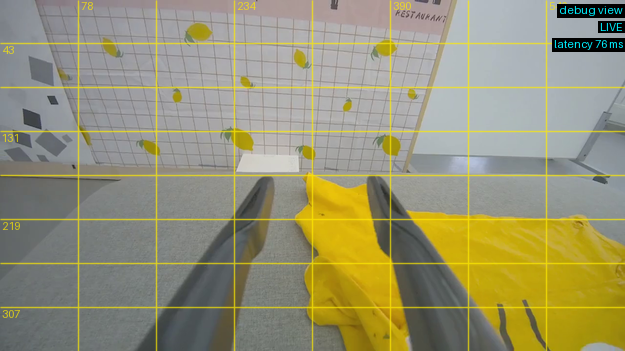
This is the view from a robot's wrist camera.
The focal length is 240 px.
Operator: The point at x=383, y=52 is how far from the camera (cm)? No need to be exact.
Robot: 78 cm
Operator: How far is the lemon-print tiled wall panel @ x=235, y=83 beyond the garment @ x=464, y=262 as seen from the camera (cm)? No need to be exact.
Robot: 53 cm
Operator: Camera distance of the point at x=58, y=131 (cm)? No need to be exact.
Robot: 82 cm
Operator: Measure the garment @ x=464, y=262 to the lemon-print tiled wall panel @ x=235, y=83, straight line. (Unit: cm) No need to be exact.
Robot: 79 cm
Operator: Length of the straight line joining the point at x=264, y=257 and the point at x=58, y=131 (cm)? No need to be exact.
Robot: 106 cm
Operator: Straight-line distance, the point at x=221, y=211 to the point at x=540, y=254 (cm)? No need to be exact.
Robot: 42 cm
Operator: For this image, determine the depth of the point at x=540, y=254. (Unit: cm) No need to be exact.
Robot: 28 cm
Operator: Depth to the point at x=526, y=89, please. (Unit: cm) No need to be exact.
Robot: 107 cm
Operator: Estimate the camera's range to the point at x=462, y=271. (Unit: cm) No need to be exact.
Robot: 26 cm
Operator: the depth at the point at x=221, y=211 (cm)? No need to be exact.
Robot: 33 cm
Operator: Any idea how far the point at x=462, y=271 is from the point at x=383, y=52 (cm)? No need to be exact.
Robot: 73 cm
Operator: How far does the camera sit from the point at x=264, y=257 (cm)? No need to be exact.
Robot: 26 cm
